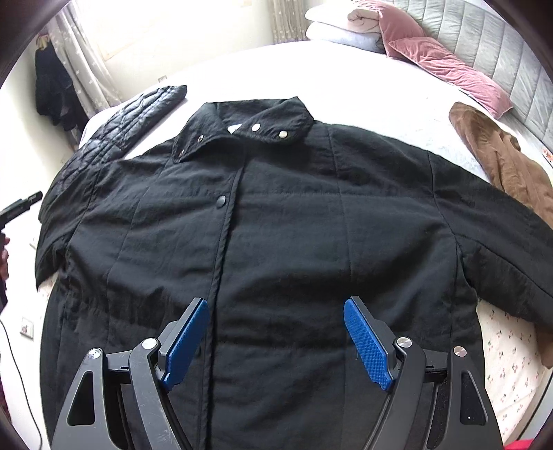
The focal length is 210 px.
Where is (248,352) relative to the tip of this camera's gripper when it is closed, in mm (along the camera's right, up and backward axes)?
(-25, -55, -31)

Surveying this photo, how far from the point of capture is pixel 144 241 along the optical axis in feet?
0.738

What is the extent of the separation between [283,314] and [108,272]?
21.9cm

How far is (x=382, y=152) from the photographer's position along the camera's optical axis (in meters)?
0.224

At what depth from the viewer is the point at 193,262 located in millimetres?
204

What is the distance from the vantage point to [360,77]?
48.0 centimetres

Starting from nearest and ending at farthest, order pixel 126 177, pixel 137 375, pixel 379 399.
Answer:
1. pixel 137 375
2. pixel 379 399
3. pixel 126 177

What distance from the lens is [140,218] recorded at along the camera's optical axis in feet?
0.801

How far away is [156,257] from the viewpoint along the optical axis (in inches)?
8.38

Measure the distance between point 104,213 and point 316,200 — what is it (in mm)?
314

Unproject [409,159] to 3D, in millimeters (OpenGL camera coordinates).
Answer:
(166, 105, -214)

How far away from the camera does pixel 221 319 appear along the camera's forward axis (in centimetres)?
17.5

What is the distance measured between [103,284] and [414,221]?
0.371m

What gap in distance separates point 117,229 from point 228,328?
214 millimetres

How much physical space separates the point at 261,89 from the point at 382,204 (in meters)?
0.473

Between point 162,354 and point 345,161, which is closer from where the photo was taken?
point 162,354

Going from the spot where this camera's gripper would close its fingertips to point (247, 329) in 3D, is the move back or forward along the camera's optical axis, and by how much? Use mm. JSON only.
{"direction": "forward", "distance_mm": 40}

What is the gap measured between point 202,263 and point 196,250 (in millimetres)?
18

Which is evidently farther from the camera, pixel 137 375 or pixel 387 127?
pixel 387 127

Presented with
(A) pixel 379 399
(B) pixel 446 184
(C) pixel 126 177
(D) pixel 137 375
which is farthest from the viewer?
(C) pixel 126 177

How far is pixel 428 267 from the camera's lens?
17.0 centimetres

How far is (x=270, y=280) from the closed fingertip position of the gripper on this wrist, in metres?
0.059

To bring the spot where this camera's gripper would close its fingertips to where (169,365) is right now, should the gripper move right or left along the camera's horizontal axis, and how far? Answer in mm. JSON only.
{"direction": "left", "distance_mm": 41}

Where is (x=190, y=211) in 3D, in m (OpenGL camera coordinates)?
(-0.103, 0.038, -0.239)

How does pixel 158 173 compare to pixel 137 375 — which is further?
pixel 158 173

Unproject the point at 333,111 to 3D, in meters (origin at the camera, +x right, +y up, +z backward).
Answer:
(0.115, 0.265, -0.363)

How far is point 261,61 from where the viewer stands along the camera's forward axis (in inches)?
25.33
